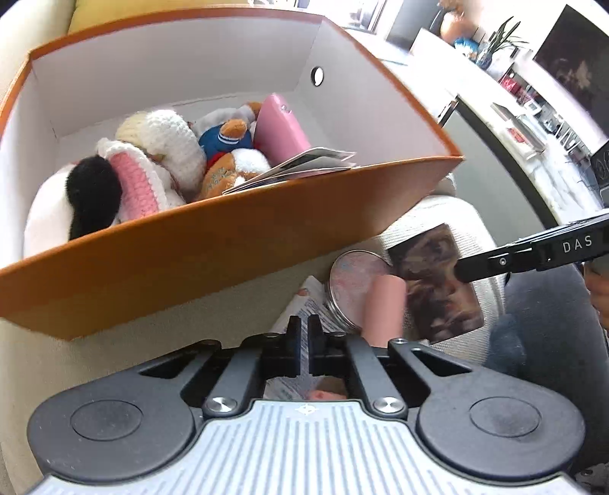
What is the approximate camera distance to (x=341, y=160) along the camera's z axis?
12.3 cm

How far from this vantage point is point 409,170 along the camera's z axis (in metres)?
0.154

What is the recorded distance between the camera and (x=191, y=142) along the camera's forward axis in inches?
6.40

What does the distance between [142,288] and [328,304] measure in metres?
0.131

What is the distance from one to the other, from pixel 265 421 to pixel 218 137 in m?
0.167

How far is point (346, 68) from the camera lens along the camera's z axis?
228 millimetres

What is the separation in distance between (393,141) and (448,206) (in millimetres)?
170

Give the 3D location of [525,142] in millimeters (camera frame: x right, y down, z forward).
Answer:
(621, -316, 581)

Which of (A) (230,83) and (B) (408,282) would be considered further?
(A) (230,83)

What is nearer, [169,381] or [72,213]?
[169,381]

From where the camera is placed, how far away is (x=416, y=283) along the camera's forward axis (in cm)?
22.0

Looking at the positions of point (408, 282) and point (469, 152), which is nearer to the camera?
point (408, 282)

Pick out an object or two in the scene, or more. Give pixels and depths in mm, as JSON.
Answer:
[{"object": "orange box", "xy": [236, 236], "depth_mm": 130}]

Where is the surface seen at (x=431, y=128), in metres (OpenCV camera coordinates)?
(0.093, -0.093, 0.183)

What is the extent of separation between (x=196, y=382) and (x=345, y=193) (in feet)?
0.365

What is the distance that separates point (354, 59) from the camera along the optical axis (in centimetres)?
21.5

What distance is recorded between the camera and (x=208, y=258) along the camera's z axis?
5.42 inches

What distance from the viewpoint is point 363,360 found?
0.083 m
